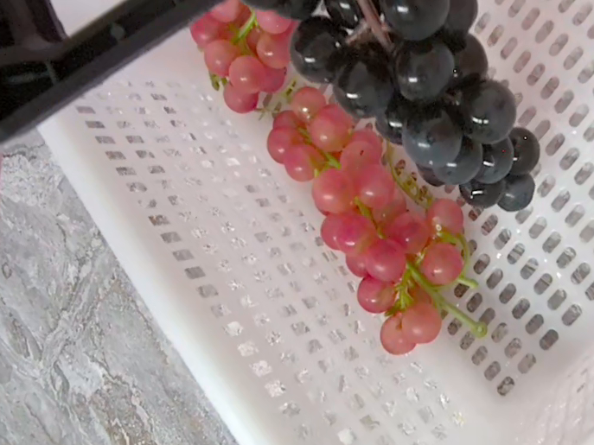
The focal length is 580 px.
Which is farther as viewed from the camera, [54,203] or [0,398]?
[0,398]

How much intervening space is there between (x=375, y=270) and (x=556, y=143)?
0.10 m

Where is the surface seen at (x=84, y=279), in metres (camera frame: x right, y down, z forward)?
(-0.149, 0.042, 0.495)

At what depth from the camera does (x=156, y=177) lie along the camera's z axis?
0.32 m

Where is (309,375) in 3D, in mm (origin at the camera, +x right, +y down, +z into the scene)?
(7, 63, 261)

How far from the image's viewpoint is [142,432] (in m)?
0.45

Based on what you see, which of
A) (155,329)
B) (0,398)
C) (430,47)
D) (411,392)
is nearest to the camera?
(430,47)

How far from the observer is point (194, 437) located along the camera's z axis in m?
0.41

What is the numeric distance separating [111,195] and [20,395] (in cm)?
32.3

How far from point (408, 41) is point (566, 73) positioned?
12.8 cm

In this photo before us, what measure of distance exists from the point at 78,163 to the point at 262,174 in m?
0.09

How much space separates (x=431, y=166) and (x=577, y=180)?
0.11 metres

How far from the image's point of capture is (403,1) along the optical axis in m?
0.15

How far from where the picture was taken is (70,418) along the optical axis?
504 millimetres

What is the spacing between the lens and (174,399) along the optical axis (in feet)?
1.41

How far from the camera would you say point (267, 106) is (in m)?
0.36

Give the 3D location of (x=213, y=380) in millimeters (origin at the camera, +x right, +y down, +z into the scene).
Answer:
(-31, 60, 250)

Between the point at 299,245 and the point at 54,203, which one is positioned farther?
the point at 54,203

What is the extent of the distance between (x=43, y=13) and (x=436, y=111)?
0.319ft

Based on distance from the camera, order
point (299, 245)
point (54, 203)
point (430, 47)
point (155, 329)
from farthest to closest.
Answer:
point (54, 203), point (155, 329), point (299, 245), point (430, 47)

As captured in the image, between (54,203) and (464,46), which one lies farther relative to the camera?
(54,203)

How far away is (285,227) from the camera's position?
32.8 cm

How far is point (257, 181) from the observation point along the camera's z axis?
0.35m
